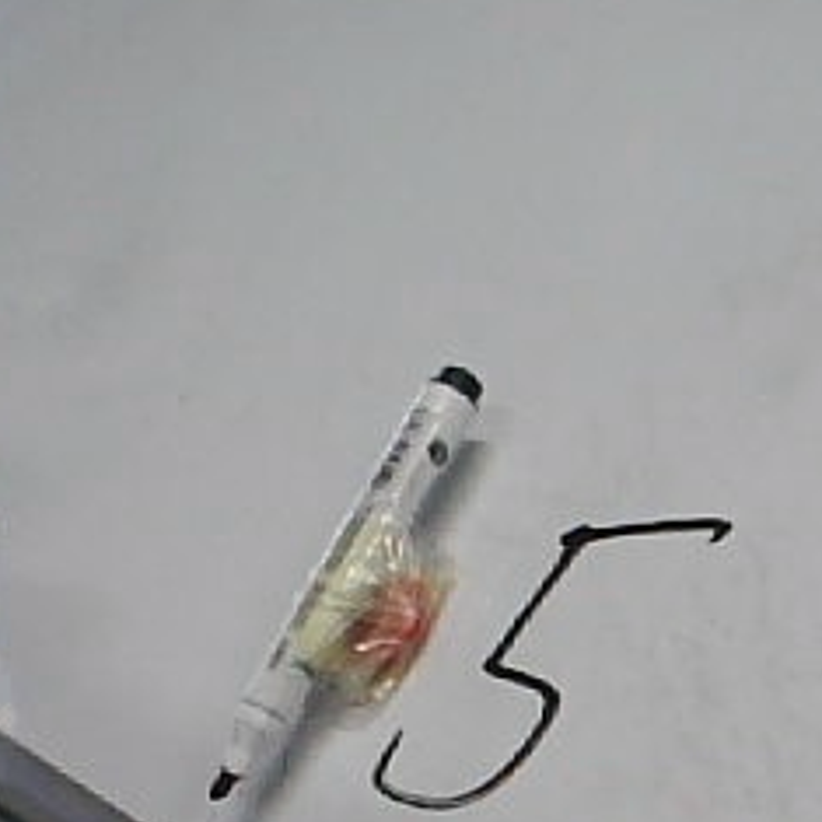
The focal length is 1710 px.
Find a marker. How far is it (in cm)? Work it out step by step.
Location: (431, 435)
Edges: (216, 798), (465, 372)
Span in pixels = √((465 − 216)² + (798 − 372)²) = 493 px
Real span ≈ 13.6 cm
Distance = focal length × real span / span in pixels = 1710 × 13.6 / 493 = 47.2 cm
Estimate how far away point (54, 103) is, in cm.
78.2
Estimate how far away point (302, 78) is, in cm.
65.1
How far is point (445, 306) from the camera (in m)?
0.524
